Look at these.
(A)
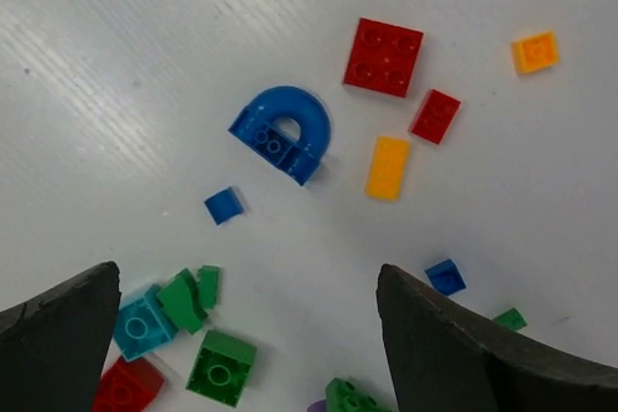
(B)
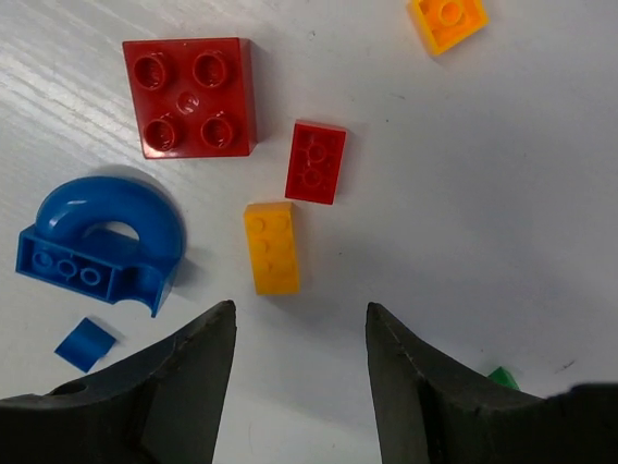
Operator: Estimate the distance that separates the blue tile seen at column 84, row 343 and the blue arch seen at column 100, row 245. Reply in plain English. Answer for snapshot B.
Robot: Around 5.2 centimeters, point to point.
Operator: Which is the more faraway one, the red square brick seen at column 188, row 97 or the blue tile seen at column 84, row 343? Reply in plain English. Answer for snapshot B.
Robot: The blue tile is the farther one.
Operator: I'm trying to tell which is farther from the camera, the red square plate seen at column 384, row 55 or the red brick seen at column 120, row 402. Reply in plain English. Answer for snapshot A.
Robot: Looks like the red brick.
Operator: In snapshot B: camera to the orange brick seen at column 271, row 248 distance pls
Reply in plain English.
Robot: Estimated at 14.9 centimeters.
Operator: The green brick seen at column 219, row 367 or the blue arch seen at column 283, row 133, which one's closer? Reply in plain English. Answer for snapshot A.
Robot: That would be the blue arch.
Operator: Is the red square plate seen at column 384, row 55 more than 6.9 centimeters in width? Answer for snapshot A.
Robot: no
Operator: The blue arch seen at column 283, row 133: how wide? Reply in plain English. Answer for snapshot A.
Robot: My estimate is 4.7 centimeters.
